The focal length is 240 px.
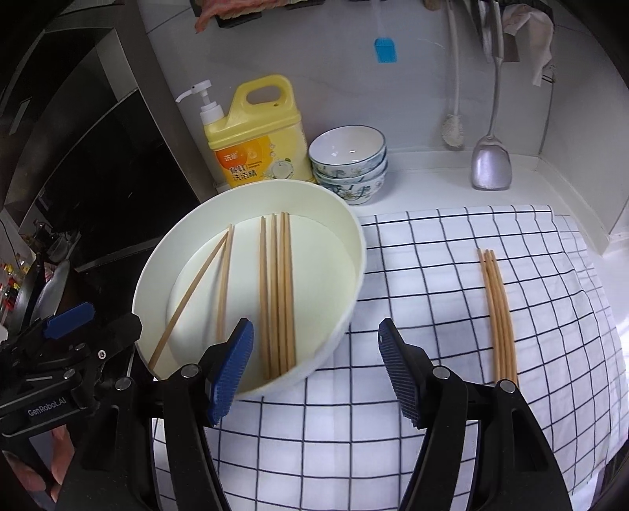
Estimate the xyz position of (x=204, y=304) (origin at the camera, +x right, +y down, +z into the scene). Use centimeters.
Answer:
(-14.4, 4.7, 28.7)

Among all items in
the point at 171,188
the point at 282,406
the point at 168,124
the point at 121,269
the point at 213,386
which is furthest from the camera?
the point at 121,269

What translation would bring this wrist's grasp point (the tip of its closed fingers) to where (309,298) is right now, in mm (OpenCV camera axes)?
(-8, -3, 134)

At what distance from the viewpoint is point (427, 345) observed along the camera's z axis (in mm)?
226

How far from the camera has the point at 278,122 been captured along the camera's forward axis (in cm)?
28.0

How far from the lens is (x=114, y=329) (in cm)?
9.8

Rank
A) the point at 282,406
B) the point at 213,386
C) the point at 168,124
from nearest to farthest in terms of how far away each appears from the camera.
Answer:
the point at 213,386 → the point at 282,406 → the point at 168,124

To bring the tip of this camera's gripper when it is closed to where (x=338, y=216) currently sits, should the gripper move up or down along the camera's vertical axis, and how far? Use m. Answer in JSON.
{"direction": "up", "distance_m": 0.098}

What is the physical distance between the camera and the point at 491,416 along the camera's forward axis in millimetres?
52

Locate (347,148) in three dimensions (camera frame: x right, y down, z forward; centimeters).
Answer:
(5.0, -19.1, 34.9)

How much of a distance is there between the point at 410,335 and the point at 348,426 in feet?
0.377

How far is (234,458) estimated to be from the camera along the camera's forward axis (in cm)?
18.5

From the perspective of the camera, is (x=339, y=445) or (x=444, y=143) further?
(x=444, y=143)

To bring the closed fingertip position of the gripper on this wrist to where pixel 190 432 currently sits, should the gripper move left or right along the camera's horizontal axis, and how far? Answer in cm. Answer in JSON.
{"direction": "left", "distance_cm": 3.5}

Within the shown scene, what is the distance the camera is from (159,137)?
0.895ft

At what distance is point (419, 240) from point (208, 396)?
1.011ft

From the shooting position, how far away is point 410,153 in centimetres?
38.8

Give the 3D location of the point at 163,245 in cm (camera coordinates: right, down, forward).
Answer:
(-22.0, -3.2, 29.9)

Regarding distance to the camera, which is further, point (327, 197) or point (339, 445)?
point (327, 197)

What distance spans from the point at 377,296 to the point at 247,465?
0.240 metres

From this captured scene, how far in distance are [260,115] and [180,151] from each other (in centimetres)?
16.1

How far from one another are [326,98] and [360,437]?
17.89 inches

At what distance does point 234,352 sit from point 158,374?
16.0 cm

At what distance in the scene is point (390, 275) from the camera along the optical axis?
287mm

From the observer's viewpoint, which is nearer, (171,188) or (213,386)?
(213,386)

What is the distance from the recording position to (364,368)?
226mm

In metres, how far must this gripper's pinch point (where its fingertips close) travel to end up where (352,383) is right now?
0.124
